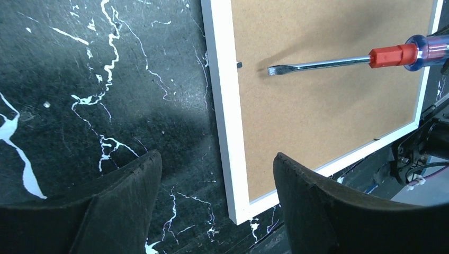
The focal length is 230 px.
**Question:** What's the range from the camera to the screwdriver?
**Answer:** 14.8 cm

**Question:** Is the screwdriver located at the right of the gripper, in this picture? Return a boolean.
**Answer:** true

